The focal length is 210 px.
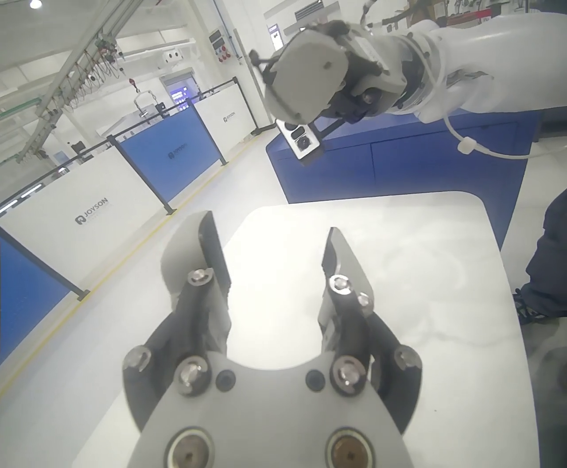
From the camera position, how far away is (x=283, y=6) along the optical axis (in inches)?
191.11

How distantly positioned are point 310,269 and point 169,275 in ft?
1.222

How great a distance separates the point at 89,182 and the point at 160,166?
2.998 ft

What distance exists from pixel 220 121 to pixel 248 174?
155.6cm

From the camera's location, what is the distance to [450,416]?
0.692ft

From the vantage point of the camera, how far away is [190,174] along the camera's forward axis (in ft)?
11.163

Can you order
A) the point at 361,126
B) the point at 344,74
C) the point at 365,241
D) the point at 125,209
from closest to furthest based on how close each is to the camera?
the point at 344,74, the point at 365,241, the point at 361,126, the point at 125,209

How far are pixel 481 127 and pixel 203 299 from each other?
1.875 ft

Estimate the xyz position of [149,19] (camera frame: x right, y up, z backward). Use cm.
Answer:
(-255.0, 435.9, -391.3)

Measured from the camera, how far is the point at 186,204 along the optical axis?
3.148 meters

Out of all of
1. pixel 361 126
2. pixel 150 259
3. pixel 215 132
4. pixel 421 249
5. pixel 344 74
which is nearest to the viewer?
pixel 344 74

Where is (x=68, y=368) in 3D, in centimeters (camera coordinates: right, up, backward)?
(-158.6, -103.0, -148.3)

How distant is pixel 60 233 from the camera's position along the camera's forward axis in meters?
2.121

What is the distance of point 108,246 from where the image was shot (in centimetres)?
250.4

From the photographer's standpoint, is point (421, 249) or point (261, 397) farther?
point (421, 249)

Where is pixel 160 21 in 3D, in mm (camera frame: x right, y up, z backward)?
(-2390, 4411, -4024)

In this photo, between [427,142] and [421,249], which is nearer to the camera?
[421,249]

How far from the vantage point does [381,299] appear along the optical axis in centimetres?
33.9

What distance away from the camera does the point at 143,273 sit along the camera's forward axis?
2079mm

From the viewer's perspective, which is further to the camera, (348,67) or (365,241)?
(365,241)

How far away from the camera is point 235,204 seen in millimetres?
2445

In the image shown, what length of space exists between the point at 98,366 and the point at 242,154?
3541 millimetres

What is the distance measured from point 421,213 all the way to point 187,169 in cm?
351.9
